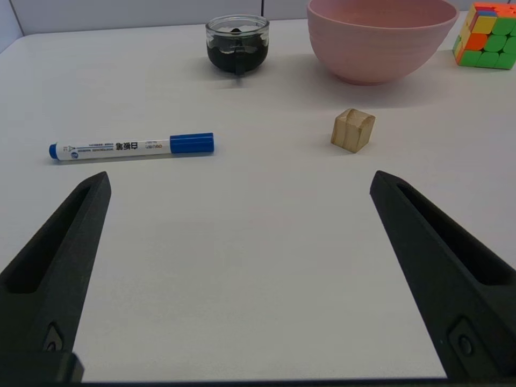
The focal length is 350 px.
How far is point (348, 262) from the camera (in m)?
0.21
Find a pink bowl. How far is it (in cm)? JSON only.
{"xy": [375, 36], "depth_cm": 32.3}
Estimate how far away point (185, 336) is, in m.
0.18
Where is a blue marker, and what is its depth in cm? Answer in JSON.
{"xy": [184, 143], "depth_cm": 30.1}
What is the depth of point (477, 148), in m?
0.29
